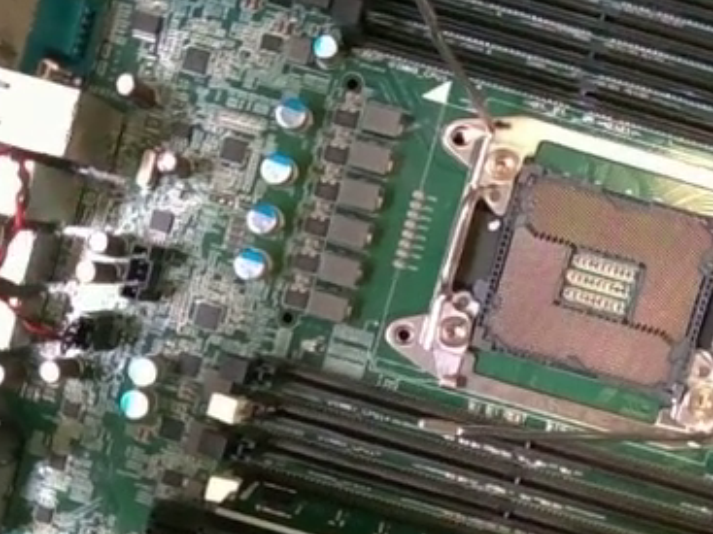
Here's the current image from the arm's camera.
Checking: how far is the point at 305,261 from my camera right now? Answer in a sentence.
That's 21.3 cm.

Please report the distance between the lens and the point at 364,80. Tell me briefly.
Looks like 21.3 cm.

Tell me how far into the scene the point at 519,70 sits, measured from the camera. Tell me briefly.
About 20.4 cm from the camera.

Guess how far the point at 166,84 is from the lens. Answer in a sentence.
Its depth is about 21.8 cm.

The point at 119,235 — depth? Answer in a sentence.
It's 21.8 cm away.

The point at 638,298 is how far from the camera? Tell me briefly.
About 20.3 cm from the camera.

